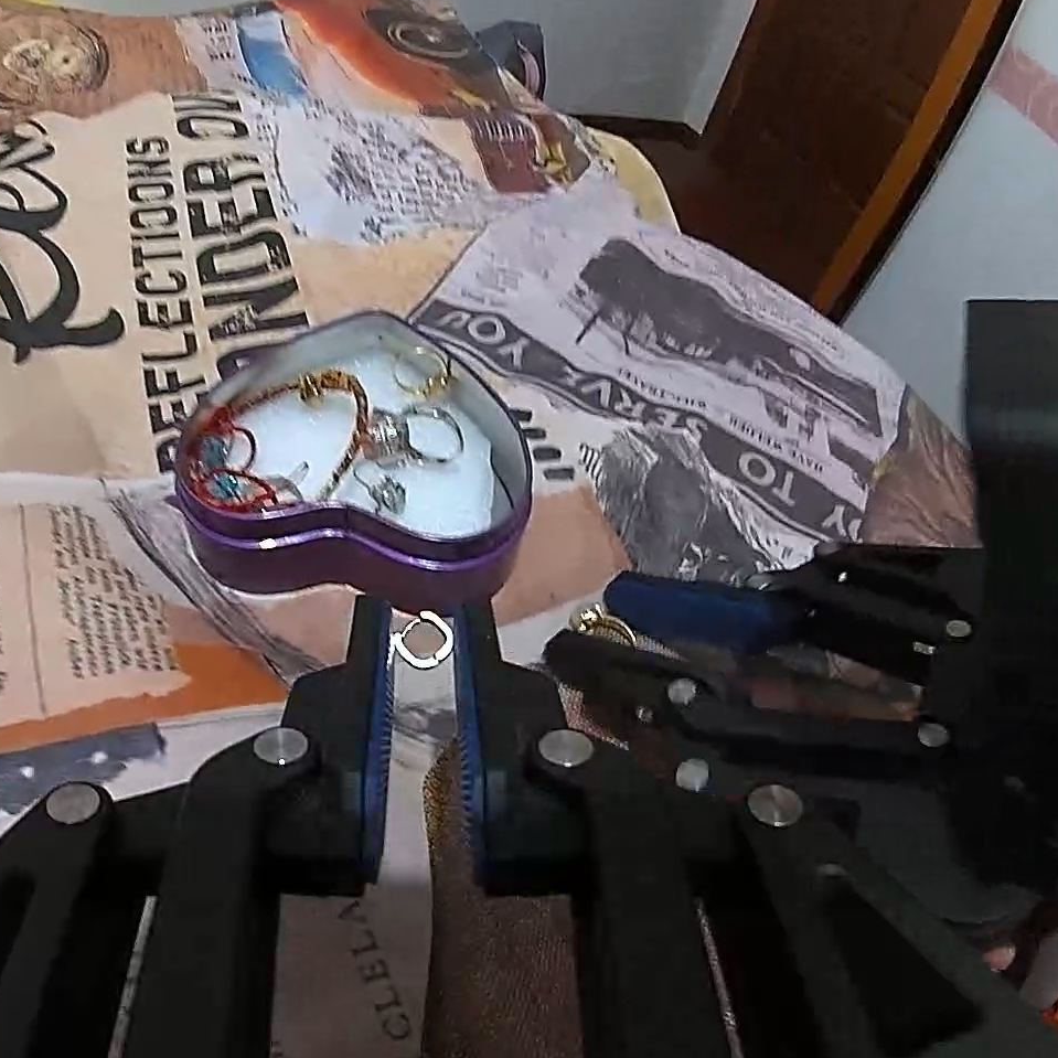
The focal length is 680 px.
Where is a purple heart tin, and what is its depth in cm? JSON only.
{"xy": [361, 555], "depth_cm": 17.7}
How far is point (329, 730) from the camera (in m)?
0.084
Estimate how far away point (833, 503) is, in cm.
23.0
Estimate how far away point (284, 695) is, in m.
0.155
